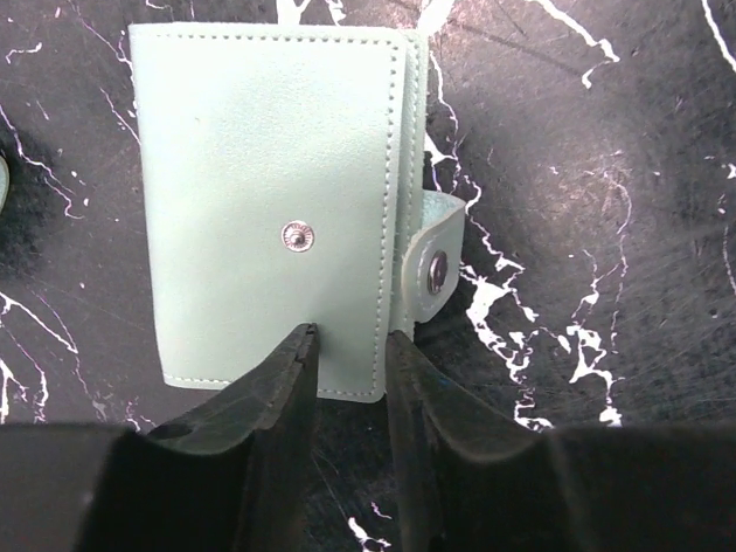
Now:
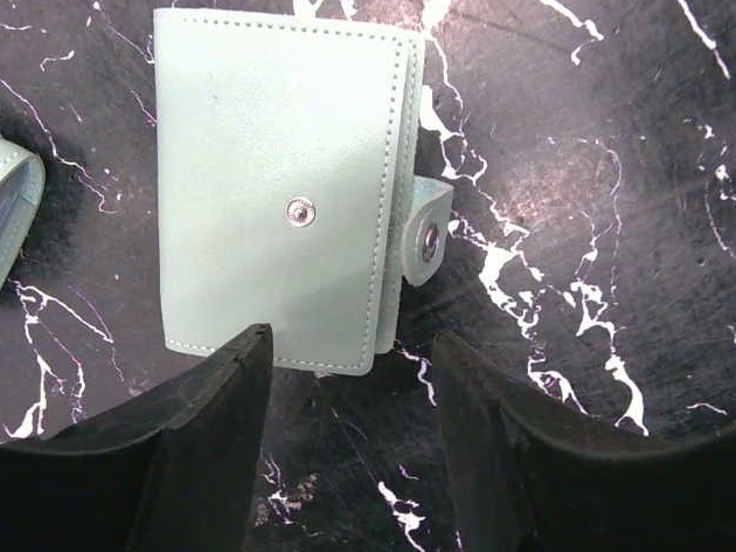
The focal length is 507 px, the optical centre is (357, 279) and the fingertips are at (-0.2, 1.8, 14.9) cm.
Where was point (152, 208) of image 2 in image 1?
[123, 218]
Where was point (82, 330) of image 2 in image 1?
[46, 338]
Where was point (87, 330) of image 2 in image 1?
[51, 338]
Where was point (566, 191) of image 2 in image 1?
[567, 226]
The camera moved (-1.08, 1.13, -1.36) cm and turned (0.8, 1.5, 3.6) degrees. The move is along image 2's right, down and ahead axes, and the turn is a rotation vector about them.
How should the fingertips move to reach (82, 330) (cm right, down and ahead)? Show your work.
Match in image 1: (46, 338)
Lens distortion: small
Without the rotation = (46, 338) rotated by (-0.8, -1.5, -3.6) degrees = (31, 366)
Parallax in x = 31 - 82 = -51 px
Pixels from centre = 31 - 357 = -326 px
Depth = (focal length · move right - pixels from centre · move ahead) / parallax = (507 · (-1.08) - (-326) · (-1.36)) / (-51) = (-547.56 - 443.36) / (-51) = -990.92 / (-51) = 19.4 cm
Right of the camera = (x - centre x) · depth / focal length = (82 - 357) · 19.4 / 507 = -10.5 cm
Down from the camera = (y - centre y) · depth / focal length = (330 - 279) · 19.4 / 507 = 2.0 cm
Offset = (right, down, depth) - fingertips = (-10.5, 2.0, 19.4) - (-0.2, 1.8, 14.9) = (-10.3, 0.2, 4.5) cm
Is that point where the fingertips would close? no
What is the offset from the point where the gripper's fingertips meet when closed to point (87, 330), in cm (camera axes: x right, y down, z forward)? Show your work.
Match in image 1: (51, 338)
Lens distortion: small
Without the rotation = (51, 338) rotated by (-0.8, -1.5, -3.6) degrees = (37, 366)
Parallax in x = 37 - 87 = -50 px
Pixels from centre = 37 - 357 = -320 px
Depth = (focal length · move right - pixels from centre · move ahead) / parallax = (507 · (-1.08) - (-320) · (-1.36)) / (-50) = (-547.56 - 435.2) / (-50) = -982.76 / (-50) = 19.7 cm
Right of the camera = (x - centre x) · depth / focal length = (87 - 357) · 19.7 / 507 = -10.5 cm
Down from the camera = (y - centre y) · depth / focal length = (330 - 279) · 19.7 / 507 = 2.0 cm
Offset = (right, down, depth) - fingertips = (-10.5, 2.0, 19.7) - (-0.2, 1.8, 14.9) = (-10.3, 0.2, 4.8) cm
Is that point where the fingertips would close? no
